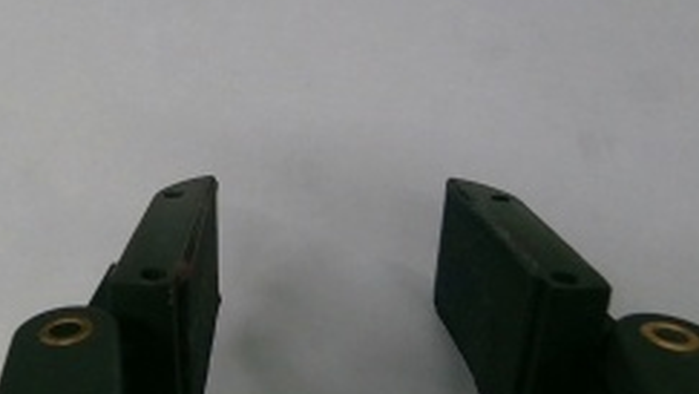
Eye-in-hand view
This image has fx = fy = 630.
> Compute the depth of the point at (x=263, y=369) in camera coordinates. I need it in inches. Return JSON.
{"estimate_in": 4.3}
> How long would a straight line from the point at (x=231, y=99) to the point at (x=332, y=142) be in inches? Return JSON.
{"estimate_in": 1.1}
> Need depth of the point at (x=332, y=142) from the camera. I need it in inches. Return JSON.
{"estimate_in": 5.4}
> I'd like the distance from the camera to the point at (x=398, y=182). I need it in inches. Return JSON.
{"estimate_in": 5.1}
> distance camera the point at (x=369, y=260)
I need it in inches. Return JSON.
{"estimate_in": 4.7}
